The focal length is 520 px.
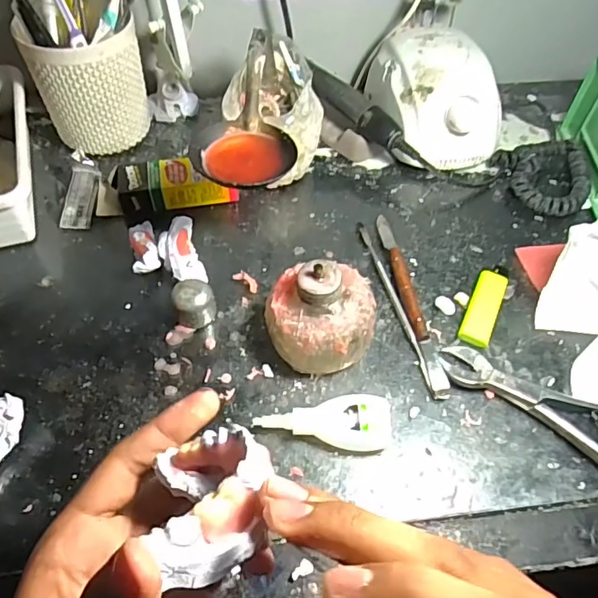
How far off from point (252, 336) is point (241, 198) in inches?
5.76

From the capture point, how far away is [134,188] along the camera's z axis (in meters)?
0.44

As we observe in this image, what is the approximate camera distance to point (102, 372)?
1.205ft

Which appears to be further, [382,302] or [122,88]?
[122,88]

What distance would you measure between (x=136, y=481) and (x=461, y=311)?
10.68 inches

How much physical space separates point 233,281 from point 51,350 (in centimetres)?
14.2

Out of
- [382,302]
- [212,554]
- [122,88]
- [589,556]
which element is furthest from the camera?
[122,88]

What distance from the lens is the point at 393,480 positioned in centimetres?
33.0

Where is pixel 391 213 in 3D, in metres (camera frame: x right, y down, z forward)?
(0.084, -0.077, 0.468)

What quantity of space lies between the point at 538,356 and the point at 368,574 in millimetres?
291

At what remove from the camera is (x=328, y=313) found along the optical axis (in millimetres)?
340

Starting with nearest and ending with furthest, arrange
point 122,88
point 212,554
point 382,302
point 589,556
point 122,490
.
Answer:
point 212,554 → point 122,490 → point 589,556 → point 382,302 → point 122,88

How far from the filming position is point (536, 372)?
1.242 ft

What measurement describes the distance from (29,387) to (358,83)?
448 millimetres

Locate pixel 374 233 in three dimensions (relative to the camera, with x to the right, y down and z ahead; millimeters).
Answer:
(66, -57, 450)

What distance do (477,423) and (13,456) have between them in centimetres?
30.4

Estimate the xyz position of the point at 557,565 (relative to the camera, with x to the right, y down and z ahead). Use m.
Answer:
(0.152, 0.157, 0.306)

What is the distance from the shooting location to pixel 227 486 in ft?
0.62

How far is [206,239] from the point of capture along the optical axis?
0.44 metres

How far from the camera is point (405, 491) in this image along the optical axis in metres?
0.33

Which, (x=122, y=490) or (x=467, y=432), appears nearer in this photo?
(x=122, y=490)

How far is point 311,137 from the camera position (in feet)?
1.47

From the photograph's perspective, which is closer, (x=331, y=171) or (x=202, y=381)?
(x=202, y=381)
